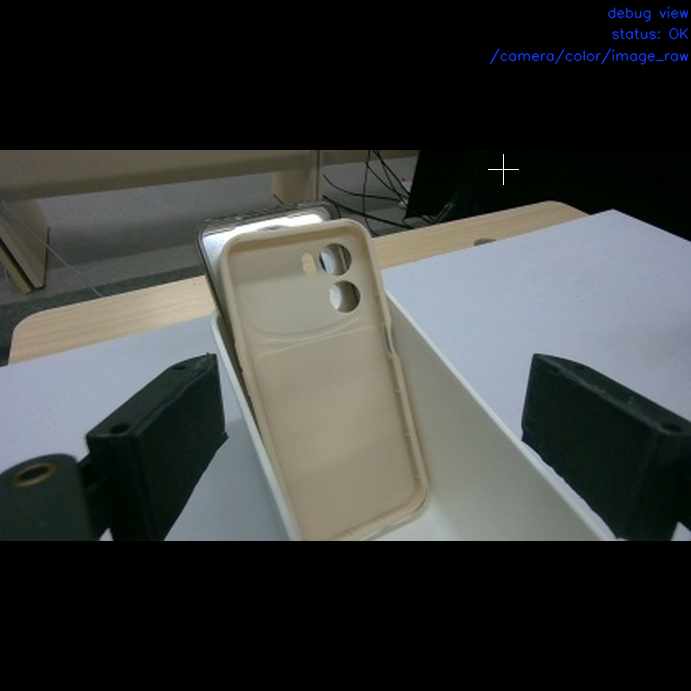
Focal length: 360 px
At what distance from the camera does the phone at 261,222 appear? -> 18.0 centimeters
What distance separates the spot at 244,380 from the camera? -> 17.4 centimeters
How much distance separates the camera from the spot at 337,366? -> 19.3 centimeters
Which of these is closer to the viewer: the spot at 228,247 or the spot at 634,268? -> The spot at 228,247
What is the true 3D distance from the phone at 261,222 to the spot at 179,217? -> 200.2 centimeters
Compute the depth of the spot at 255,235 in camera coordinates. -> 17.1 centimeters
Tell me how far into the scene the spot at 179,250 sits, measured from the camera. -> 165.0 centimeters
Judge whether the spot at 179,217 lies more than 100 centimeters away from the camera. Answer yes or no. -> Yes
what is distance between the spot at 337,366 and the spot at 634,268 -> 44.6 centimeters
